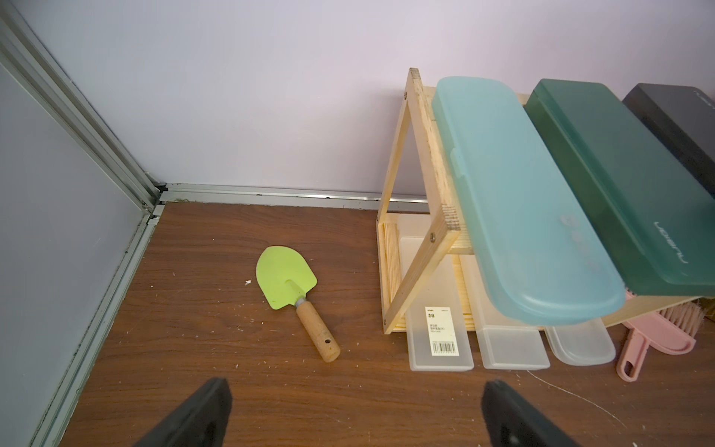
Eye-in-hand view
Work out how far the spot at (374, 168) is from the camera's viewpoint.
44.2 cm

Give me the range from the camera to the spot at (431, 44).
28.9 cm

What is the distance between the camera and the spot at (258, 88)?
33.1 cm

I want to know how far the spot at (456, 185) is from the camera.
17.6 cm

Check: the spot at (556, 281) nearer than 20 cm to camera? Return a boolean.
true

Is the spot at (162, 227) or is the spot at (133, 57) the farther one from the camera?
the spot at (162, 227)

